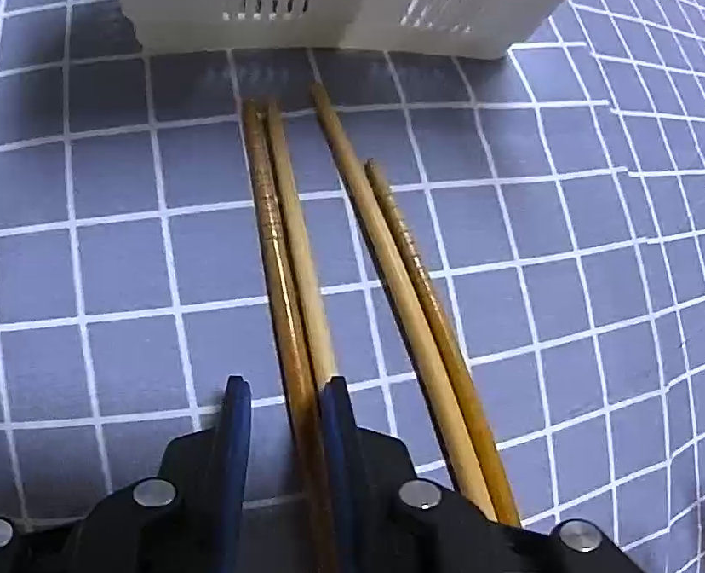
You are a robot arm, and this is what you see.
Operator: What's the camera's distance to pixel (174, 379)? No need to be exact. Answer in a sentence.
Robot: In this image, the depth of pixel (174, 379) is roughly 13 cm.
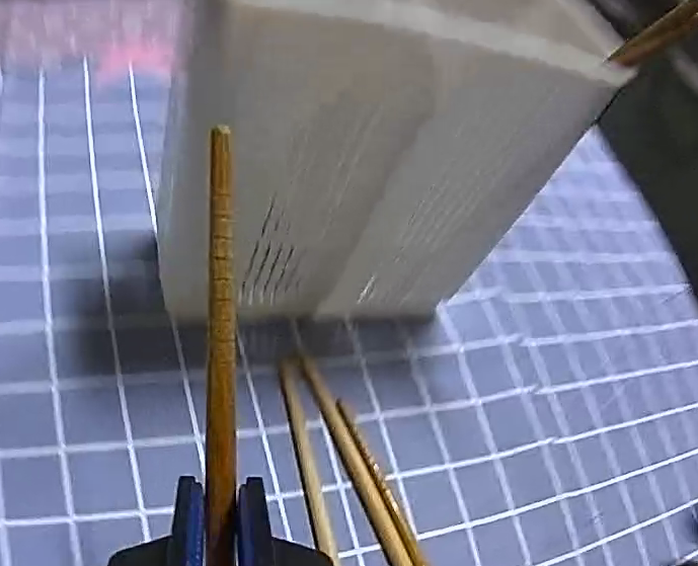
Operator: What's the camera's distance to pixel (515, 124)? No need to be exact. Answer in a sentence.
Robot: In this image, the depth of pixel (515, 124) is roughly 20 cm.
